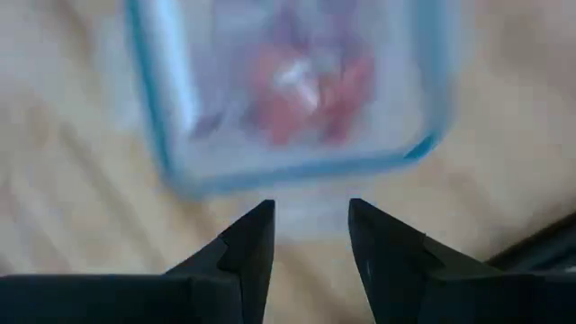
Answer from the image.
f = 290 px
1. In this picture, how far from the camera is the spot at pixel (357, 260)?
About 3.8 inches
2. Which is closer to where the photo was taken from, the spot at pixel (574, 285) or the spot at pixel (510, 31)?
The spot at pixel (574, 285)
3. Can you tell me whether the spot at pixel (397, 270) or the spot at pixel (279, 296) is closer to the camera?
The spot at pixel (397, 270)
4. In the actual world, the spot at pixel (510, 31) is how far from the spot at pixel (574, 285)?
About 9.3 inches
5. What's the camera depth reading for the spot at pixel (58, 30)?
About 11.2 inches
